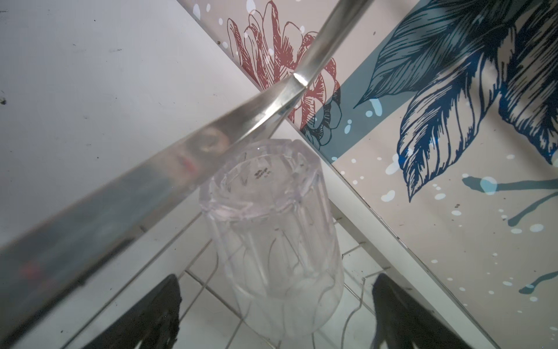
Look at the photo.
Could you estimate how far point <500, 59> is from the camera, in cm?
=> Roughly 22.4 cm
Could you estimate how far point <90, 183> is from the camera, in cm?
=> Roughly 16.5 cm
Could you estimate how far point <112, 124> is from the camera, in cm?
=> Roughly 19.4 cm
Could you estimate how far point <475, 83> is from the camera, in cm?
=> Roughly 24.3 cm
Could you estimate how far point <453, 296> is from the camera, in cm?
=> Roughly 40.1 cm
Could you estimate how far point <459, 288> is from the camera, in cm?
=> Roughly 39.5 cm
